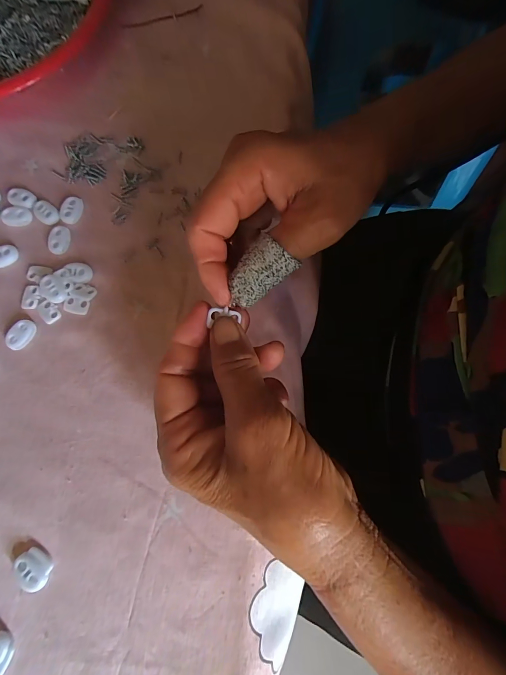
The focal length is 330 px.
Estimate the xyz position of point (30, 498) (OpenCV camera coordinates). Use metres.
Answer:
(-0.140, 0.101, 0.209)

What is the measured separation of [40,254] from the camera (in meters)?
0.253

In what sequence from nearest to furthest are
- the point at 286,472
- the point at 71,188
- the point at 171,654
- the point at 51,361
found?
the point at 286,472 → the point at 171,654 → the point at 51,361 → the point at 71,188

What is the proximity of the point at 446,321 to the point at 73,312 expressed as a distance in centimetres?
25.1

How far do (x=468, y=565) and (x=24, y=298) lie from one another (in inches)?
12.95

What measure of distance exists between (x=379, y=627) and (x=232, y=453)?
3.48 inches

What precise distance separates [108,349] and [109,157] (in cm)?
16.2

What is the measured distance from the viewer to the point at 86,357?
9.12 inches

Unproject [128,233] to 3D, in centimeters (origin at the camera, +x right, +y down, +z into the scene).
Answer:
(-9.6, -8.0, 25.5)

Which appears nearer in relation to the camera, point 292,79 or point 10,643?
point 10,643

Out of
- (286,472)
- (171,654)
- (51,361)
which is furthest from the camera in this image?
(51,361)

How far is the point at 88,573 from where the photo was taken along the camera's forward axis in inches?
7.70

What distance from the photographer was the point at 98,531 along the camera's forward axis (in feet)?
0.658

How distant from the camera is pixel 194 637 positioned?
0.619 feet

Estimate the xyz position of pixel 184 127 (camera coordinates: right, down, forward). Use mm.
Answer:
(-57, -176, 278)

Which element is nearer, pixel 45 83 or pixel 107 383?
pixel 107 383

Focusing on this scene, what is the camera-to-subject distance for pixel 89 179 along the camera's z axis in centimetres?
26.7

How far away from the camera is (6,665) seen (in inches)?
7.23

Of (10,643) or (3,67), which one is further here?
(3,67)

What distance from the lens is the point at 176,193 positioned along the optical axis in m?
0.264

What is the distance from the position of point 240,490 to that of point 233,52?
35.1cm

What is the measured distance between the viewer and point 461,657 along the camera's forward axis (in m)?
0.142

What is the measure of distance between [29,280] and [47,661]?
0.237 meters
